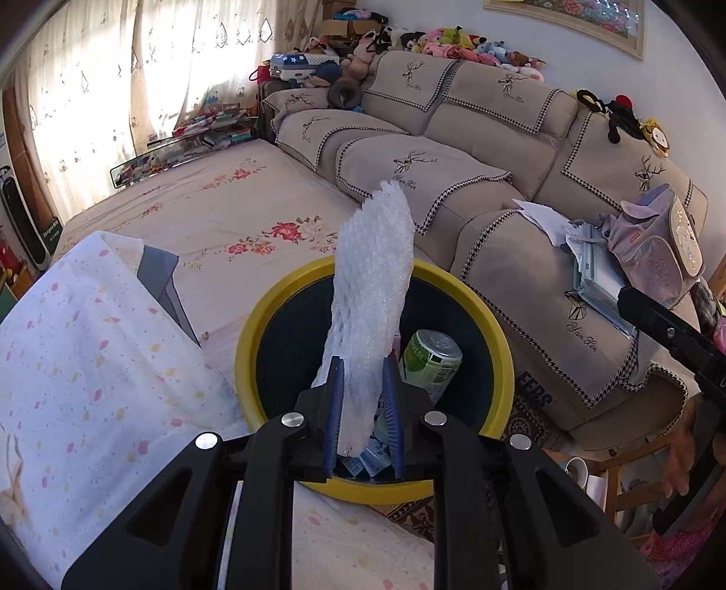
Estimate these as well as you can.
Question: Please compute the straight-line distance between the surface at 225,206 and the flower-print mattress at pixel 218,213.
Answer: approx. 6.9 cm

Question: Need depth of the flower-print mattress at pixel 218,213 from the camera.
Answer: approx. 115.5 cm

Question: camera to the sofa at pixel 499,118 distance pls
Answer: approx. 101.1 cm

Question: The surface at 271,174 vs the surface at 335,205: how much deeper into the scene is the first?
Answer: approx. 19.4 cm

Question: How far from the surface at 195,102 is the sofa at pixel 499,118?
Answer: approx. 230.8 cm

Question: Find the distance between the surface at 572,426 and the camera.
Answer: approx. 65.8 cm

